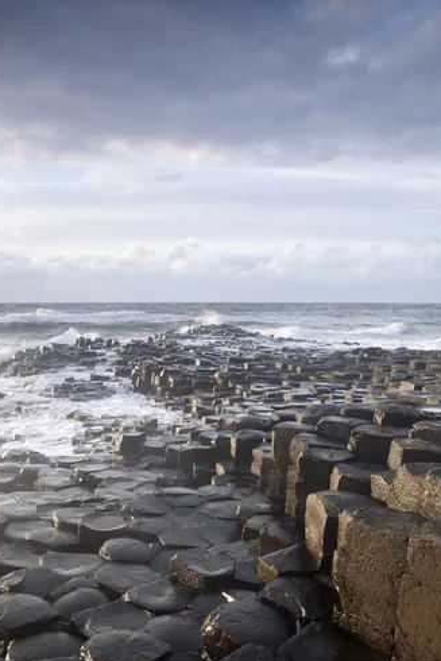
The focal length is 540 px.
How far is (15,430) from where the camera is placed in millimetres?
9992

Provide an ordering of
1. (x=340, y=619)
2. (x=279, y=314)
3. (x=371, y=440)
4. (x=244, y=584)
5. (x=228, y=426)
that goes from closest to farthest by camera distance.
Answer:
1. (x=340, y=619)
2. (x=244, y=584)
3. (x=371, y=440)
4. (x=228, y=426)
5. (x=279, y=314)

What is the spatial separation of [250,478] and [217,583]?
2.53 metres

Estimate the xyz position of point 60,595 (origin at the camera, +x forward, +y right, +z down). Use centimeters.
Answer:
(382, -117, 194)

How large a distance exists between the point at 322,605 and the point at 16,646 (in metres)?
1.96

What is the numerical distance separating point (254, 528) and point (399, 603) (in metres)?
2.00

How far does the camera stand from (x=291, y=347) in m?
23.3

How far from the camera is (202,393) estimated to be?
1202 centimetres

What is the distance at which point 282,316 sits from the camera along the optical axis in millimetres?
66816

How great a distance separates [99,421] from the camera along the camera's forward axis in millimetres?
10468

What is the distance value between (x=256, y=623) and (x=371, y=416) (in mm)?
2999

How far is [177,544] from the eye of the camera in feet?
15.3

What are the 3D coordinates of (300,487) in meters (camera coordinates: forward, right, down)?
(4.75, 0.71, 1.41)

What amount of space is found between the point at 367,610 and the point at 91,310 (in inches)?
2721

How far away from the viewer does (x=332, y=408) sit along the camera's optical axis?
6145 mm

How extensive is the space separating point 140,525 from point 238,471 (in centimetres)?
184

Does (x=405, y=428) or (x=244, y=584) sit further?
(x=405, y=428)

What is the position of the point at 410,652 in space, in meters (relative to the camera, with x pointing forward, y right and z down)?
(2.83, 1.02, 1.74)

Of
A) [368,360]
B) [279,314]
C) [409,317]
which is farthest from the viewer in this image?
[279,314]

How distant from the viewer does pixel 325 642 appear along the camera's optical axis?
3.10 metres

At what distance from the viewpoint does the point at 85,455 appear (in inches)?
309

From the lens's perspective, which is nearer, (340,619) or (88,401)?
(340,619)

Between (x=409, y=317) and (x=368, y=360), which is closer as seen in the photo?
(x=368, y=360)
